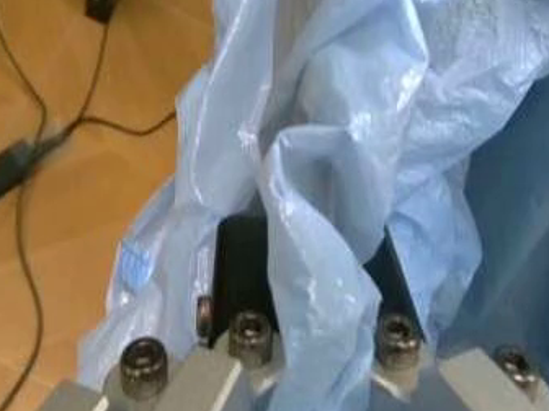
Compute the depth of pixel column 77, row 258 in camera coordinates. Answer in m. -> Roughly 0.970 meters.
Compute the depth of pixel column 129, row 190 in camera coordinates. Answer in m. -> Roughly 1.068 meters.
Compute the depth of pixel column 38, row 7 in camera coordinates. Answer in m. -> Roughly 1.198 meters.
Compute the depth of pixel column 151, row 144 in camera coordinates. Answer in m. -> Roughly 1.133 meters.
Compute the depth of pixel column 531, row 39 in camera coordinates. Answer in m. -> Roughly 0.135 meters.
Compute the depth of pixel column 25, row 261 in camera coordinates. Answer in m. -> Roughly 0.935 meters.
